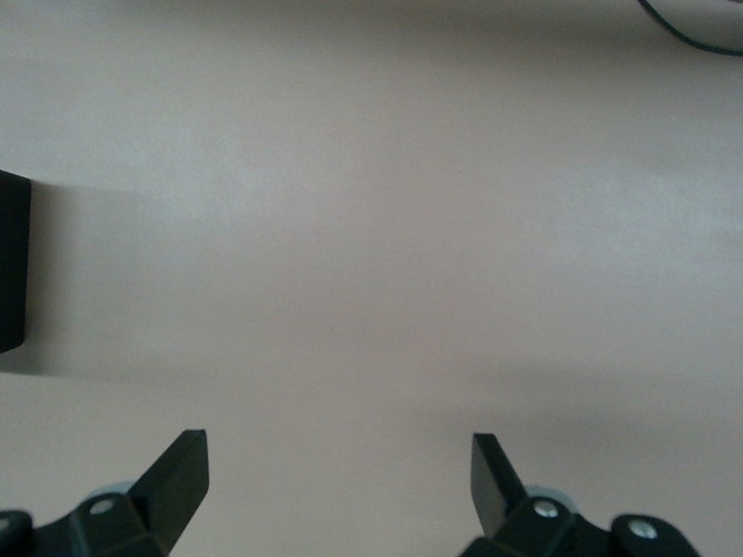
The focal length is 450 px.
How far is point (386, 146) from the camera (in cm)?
57.1
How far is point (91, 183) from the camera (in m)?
0.577
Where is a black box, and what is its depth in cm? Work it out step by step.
Pixel: (14, 186)
Edges: (15, 175), (15, 347)
Size in pixels = 347 − 175 = 172 px
Actual size ≈ 21.8 cm
Distance from the camera = focal length × actual size / size in pixels = 450 × 21.8 / 172 = 57.0 cm
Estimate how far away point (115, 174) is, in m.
0.576
